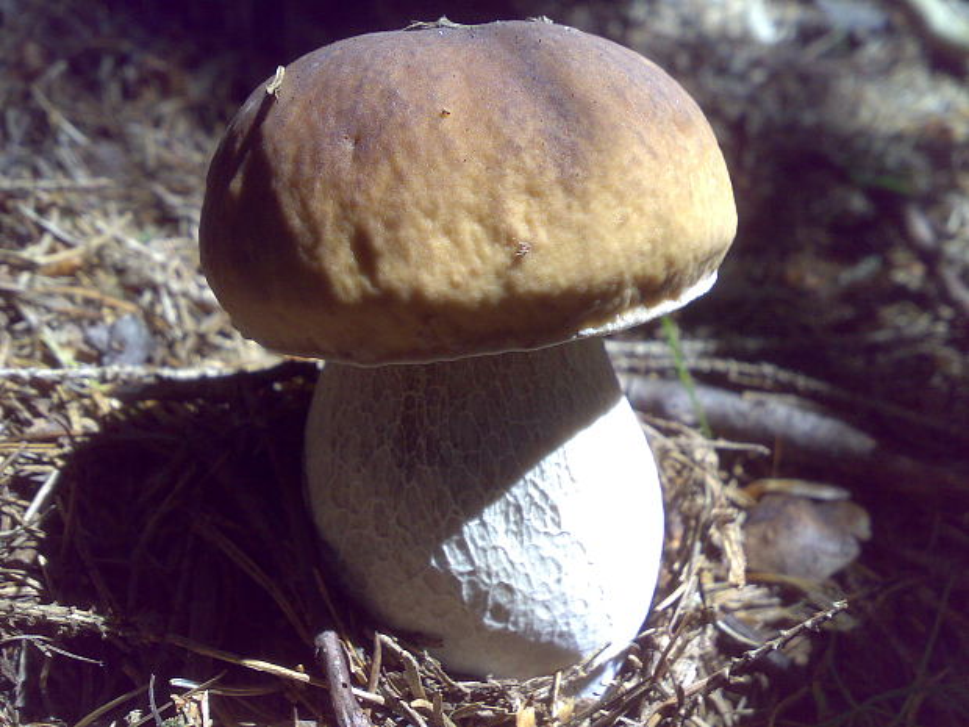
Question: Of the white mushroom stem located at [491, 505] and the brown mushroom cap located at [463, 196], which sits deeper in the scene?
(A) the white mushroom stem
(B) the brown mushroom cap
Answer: (A) the white mushroom stem

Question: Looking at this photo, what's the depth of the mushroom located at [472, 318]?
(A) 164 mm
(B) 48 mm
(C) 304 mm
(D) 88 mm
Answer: (A) 164 mm

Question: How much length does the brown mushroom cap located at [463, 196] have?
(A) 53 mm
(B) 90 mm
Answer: (B) 90 mm

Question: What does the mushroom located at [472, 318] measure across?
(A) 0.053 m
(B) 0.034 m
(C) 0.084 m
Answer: (C) 0.084 m

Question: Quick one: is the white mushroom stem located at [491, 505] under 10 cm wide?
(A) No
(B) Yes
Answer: (B) Yes

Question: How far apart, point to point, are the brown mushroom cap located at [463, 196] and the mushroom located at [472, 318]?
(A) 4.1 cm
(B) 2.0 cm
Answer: (B) 2.0 cm

